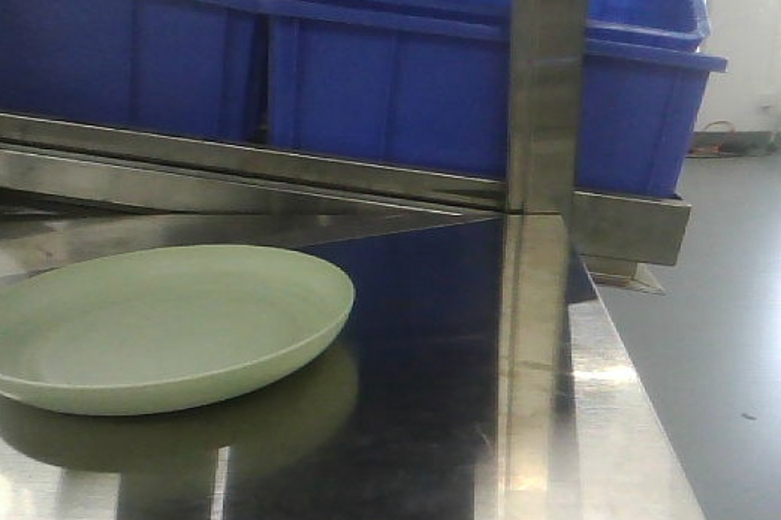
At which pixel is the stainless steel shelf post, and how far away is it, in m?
(548, 27), 0.672 m
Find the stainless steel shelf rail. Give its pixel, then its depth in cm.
(24, 195), 84.2 cm
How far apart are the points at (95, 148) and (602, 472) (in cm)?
67.6
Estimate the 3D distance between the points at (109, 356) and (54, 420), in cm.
5.8
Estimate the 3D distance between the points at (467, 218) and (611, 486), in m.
0.514
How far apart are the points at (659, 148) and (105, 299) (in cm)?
58.1
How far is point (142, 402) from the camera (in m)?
0.348
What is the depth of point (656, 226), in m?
0.784
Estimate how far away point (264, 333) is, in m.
0.462
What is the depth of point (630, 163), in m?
0.799
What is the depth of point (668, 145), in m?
0.787
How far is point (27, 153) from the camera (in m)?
0.767
